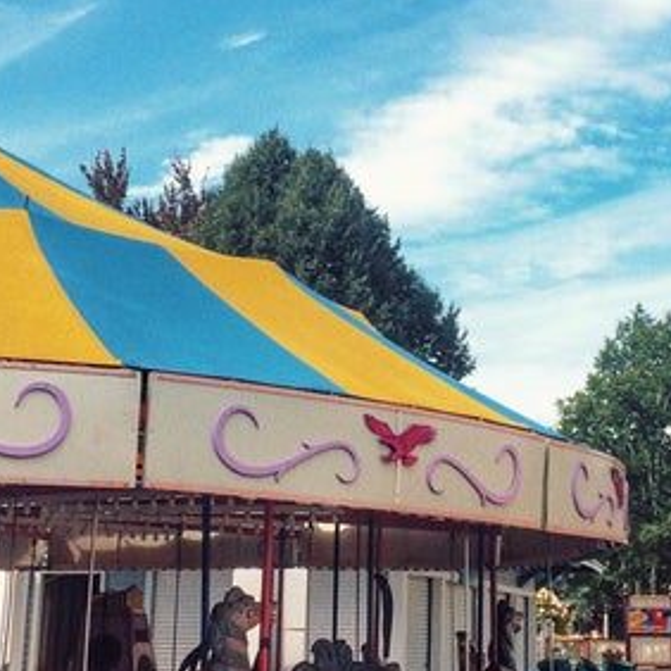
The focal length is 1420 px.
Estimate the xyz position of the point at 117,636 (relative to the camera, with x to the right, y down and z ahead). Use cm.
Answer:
(-130, 180, 887)

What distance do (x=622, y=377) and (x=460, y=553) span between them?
160 ft

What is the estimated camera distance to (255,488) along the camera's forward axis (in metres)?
7.61

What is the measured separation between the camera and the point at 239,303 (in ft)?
30.3

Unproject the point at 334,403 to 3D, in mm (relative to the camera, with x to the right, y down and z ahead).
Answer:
(-3, 369, 7909)

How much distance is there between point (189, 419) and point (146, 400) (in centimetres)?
25

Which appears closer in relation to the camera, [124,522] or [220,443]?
[220,443]

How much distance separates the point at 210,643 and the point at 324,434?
1.62 meters

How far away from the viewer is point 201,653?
350 inches

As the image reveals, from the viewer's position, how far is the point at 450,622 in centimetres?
2876

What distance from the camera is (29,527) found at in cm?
1385

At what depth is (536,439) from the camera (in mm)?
9130

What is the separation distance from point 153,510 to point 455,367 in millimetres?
24403

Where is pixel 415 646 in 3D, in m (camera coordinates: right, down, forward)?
(1.50, 5.74, 26.95)

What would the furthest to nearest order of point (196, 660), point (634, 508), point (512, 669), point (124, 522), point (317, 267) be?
point (634, 508), point (317, 267), point (124, 522), point (512, 669), point (196, 660)

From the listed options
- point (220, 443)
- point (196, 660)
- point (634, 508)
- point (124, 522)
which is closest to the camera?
point (220, 443)

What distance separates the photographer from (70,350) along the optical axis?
7.52m

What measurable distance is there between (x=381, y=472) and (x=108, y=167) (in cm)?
3220

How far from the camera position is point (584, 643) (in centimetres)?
4263

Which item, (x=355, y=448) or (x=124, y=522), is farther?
(x=124, y=522)

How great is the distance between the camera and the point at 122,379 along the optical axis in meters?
7.29

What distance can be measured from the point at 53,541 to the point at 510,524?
8.07m

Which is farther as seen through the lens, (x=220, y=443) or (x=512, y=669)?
(x=512, y=669)
